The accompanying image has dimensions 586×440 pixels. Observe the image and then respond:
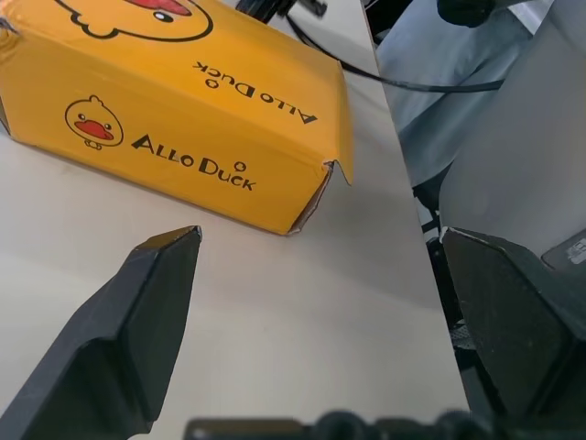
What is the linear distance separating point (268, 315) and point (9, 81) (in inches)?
5.91

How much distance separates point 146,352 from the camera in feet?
0.217

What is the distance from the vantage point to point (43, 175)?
164 mm

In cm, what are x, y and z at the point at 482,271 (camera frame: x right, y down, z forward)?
(4.4, 1.2, 8.3)

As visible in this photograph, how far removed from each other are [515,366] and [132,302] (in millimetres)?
74

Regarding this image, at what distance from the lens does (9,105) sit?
0.512 feet

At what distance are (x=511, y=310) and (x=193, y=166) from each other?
0.143m

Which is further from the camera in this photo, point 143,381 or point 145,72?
point 145,72

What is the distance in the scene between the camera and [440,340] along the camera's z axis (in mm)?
210

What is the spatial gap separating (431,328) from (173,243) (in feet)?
0.590

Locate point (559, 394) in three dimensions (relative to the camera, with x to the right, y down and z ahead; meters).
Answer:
(0.046, 0.030, 0.062)

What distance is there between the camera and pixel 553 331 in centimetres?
6.2

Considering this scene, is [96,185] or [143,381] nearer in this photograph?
[143,381]

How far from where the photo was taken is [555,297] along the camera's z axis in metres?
0.065

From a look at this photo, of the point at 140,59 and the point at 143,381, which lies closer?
the point at 143,381

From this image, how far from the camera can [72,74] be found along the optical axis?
14.6 cm

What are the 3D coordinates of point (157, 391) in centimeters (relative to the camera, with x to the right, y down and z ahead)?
(-2.7, 3.4, 7.2)

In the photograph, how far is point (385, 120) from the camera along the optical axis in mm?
345

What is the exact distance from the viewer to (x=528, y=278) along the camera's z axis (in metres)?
0.069

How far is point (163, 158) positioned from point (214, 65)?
52mm

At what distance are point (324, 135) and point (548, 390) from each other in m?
0.138
